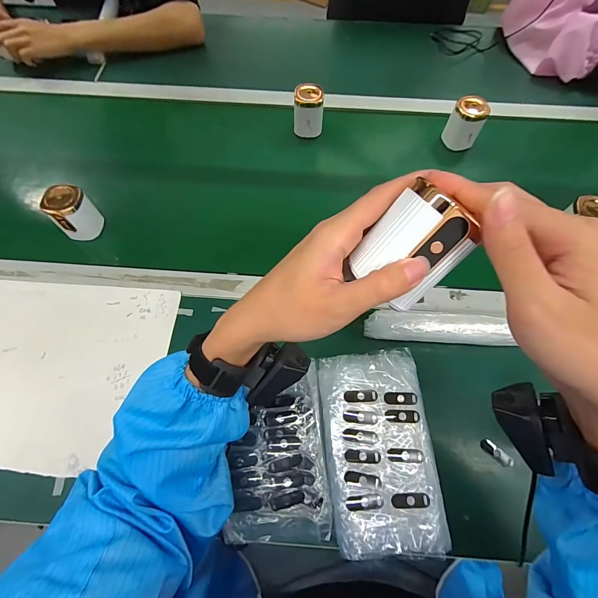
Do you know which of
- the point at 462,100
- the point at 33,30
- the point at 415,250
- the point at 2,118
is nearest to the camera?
the point at 415,250

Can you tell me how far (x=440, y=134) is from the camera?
0.661m

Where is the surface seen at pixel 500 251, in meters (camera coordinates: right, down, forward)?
(0.106, -0.025, 0.176)

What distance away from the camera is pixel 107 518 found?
282 millimetres

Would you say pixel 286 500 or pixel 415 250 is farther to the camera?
pixel 286 500

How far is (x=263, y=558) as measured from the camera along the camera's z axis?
521 millimetres

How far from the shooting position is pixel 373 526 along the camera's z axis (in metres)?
0.363

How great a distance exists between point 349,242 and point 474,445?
1.195 ft

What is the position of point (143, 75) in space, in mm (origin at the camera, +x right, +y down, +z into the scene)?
(-374, -536, 805)

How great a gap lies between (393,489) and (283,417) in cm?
15.0

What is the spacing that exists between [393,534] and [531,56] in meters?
0.968

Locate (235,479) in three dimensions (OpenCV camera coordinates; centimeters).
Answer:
(-7.6, 21.4, 39.8)

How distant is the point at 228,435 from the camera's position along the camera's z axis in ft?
0.959

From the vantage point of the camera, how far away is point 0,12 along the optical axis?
704 mm

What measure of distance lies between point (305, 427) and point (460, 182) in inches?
12.94

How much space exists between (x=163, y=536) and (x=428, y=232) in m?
0.327

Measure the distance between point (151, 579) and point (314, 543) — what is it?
18.4 centimetres

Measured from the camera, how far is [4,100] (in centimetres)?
82.9

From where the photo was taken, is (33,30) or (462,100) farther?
(33,30)

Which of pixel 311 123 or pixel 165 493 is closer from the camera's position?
pixel 165 493

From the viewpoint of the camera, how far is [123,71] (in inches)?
30.65

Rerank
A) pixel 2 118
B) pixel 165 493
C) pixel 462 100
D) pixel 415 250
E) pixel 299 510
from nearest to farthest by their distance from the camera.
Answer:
pixel 415 250 → pixel 165 493 → pixel 299 510 → pixel 462 100 → pixel 2 118

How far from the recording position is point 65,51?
72.9cm
